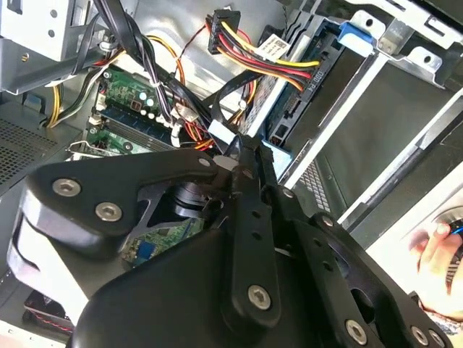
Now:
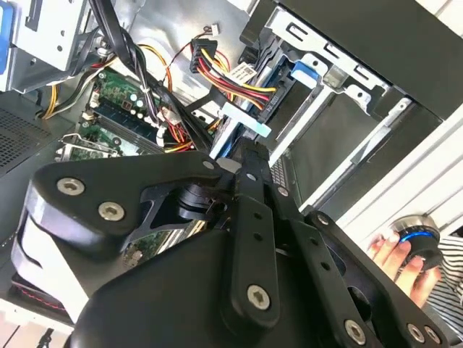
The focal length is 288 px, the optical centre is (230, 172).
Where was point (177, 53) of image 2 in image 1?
[188, 42]
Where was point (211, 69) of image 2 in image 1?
[235, 46]
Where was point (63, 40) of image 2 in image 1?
[54, 22]
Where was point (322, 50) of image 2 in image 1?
[381, 1]
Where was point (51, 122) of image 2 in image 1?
[57, 130]
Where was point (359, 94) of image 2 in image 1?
[427, 59]
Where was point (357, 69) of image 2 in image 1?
[428, 22]
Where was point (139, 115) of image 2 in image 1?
[151, 115]
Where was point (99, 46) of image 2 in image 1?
[101, 41]
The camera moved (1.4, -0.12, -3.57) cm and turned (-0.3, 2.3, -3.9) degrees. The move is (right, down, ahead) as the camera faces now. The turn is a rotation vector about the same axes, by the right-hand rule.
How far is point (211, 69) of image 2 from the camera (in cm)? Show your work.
Same point in image 1: (235, 46)
Lens distortion: small
Without the rotation = (235, 46) rotated by (0.3, -2.3, 3.9) degrees = (232, 45)
Parallax in y = 45 - 69 = -24 px
Pixels from centre = 45 - 172 = -127 px
Depth = (focal length · move down - pixels from centre · move ahead) / parallax = (288 · (-0.12) - (-127) · (-3.57)) / (-24) = (-34.56 - 453.39) / (-24) = -487.95 / (-24) = 20.3 cm
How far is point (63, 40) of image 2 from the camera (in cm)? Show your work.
Same point in image 1: (54, 22)
Lens distortion: small
Without the rotation = (54, 22) rotated by (0.3, -2.3, 3.9) degrees = (48, 4)
Parallax in y = 4 - 40 = -36 px
Pixels from centre = 4 - 172 = -168 px
Depth = (focal length · move down - pixels from centre · move ahead) / parallax = (288 · (-0.12) - (-168) · (-3.57)) / (-36) = (-34.56 - 599.76) / (-36) = -634.32 / (-36) = 17.6 cm
